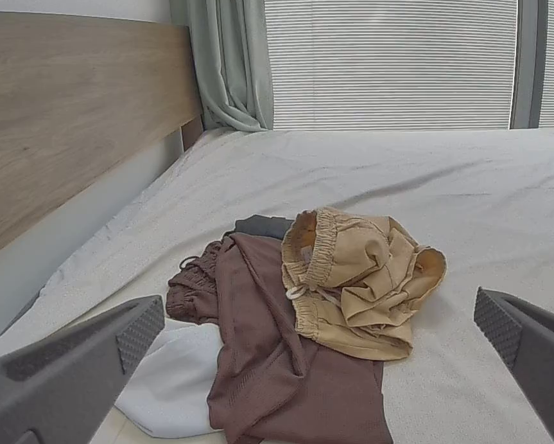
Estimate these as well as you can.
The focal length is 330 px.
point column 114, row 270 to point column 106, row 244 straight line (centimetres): 10.9
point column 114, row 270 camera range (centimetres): 62.1
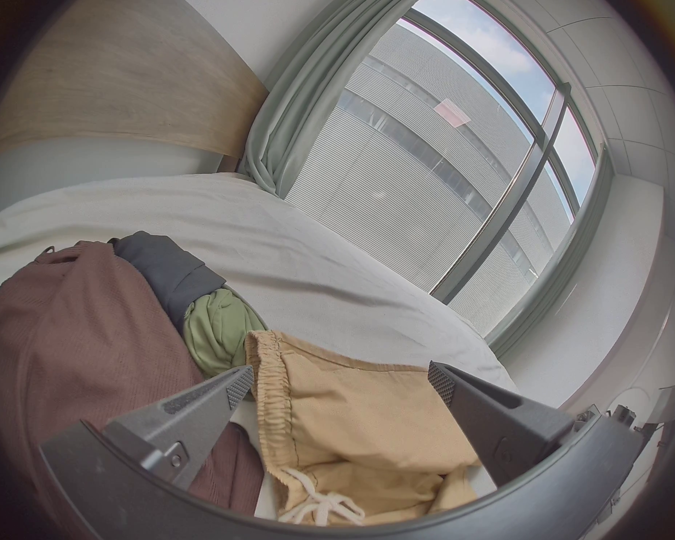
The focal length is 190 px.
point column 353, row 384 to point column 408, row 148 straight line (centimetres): 124.6
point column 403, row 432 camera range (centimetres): 16.4
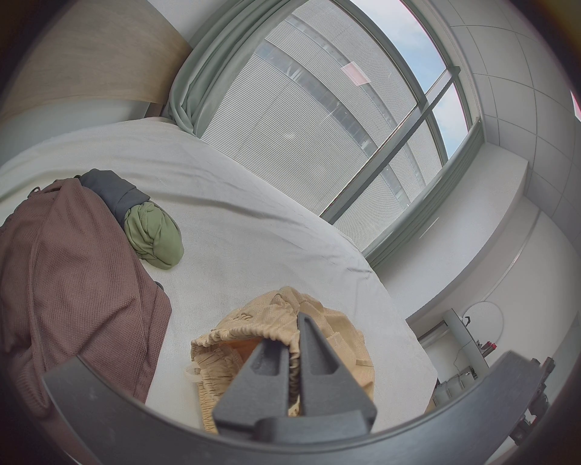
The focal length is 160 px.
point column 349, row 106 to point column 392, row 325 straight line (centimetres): 154.6
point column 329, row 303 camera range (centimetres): 45.6
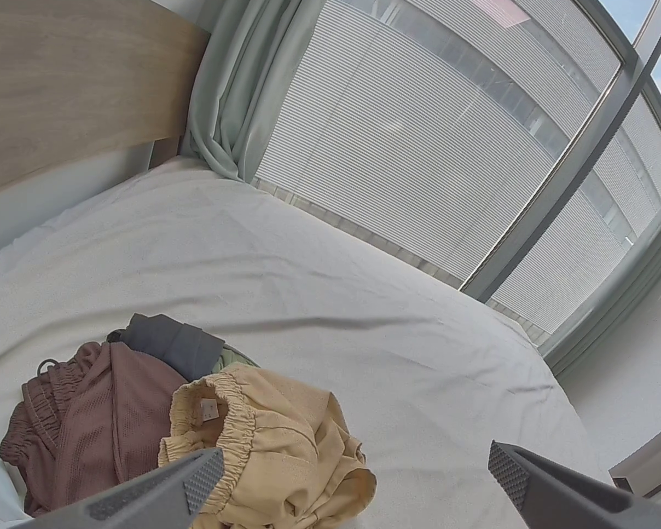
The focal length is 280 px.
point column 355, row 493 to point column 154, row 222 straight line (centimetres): 69.0
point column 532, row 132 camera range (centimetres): 114.1
